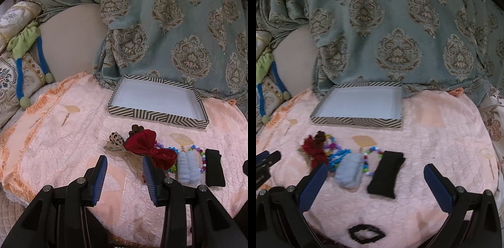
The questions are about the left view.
Would the striped tray at pixel (155, 114) be more than 80 cm from the camera in this shot?
no
Find the distance between the leopard bow at pixel (115, 141) and the red bow at pixel (148, 147). Roughly is fine.
~8 cm
Could you estimate how far the leopard bow at pixel (115, 141) is from the camera? Roughly is fine.
Roughly 27 cm.
Would you say the brown scrunchie at pixel (135, 129) sits under 10 cm away from the camera?
no
Length of the straight line joining the striped tray at pixel (155, 114) and the brown scrunchie at pixel (135, 129)? Roughly is fine.
Just about 9 cm.
